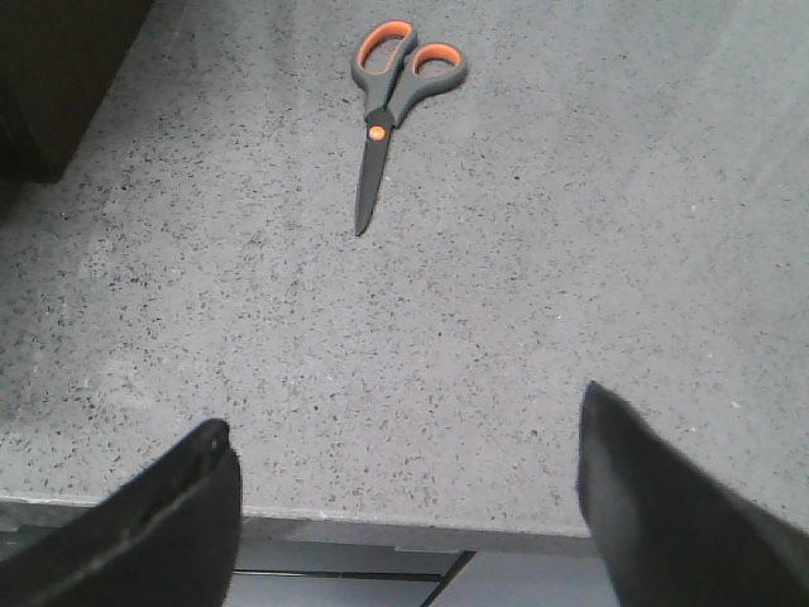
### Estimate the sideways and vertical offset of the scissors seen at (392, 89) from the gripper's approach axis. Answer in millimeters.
Left by 11 millimeters / up by 49 millimeters.

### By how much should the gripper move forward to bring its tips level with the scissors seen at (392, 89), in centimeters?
35 centimeters.

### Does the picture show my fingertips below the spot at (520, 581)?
No.

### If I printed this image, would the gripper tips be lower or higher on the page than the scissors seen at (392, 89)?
Lower.

